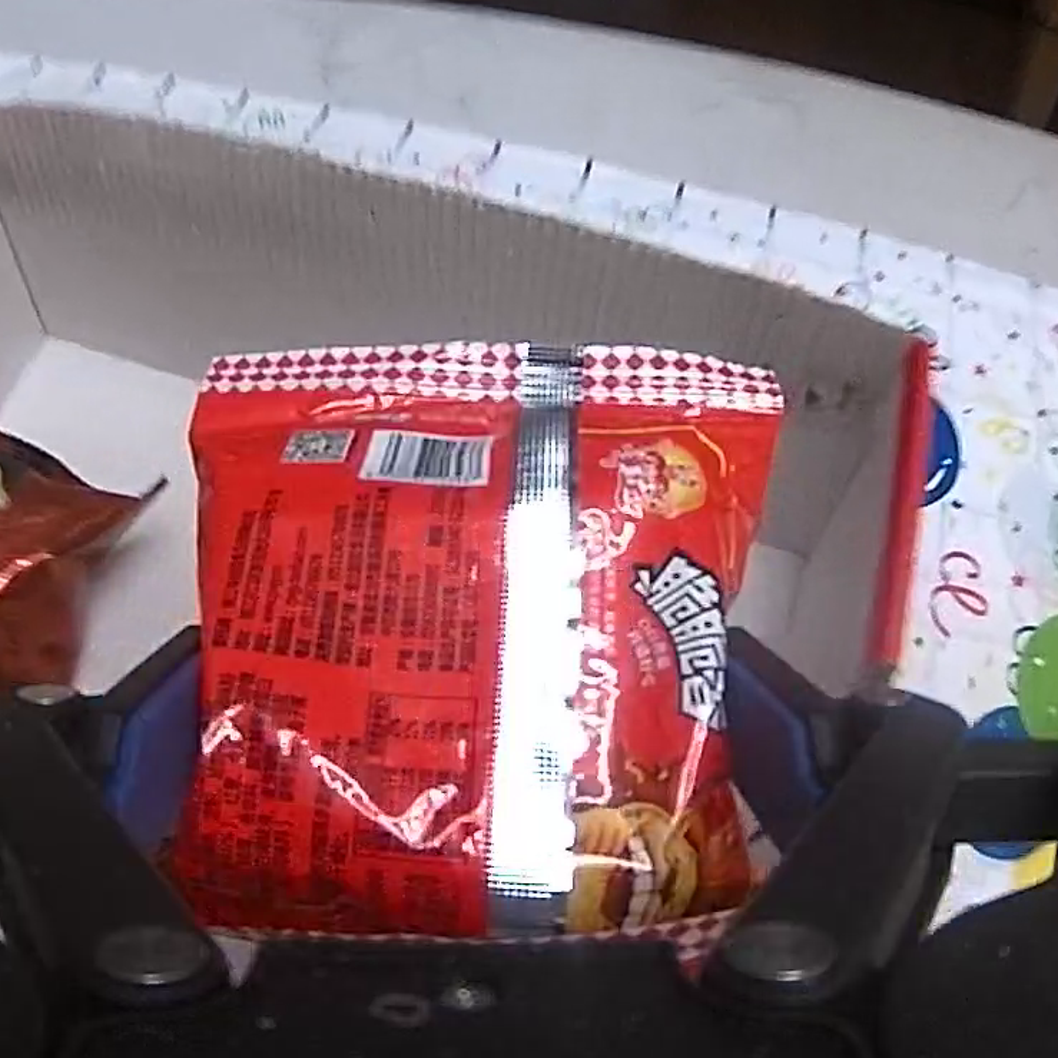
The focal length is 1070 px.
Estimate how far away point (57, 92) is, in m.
0.455
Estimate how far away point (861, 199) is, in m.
0.421
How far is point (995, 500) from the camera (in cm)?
33.6
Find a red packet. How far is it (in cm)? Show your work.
Location: (473, 563)
Edges: (203, 626), (724, 652)
Span in pixels = sqrt((724 - 203)^2 + (652 - 626)^2) = 522 px
Actual span: about 6.8 cm
Depth = focal length * actual span / span in pixels = 1070 * 6.8 / 522 = 13.9 cm
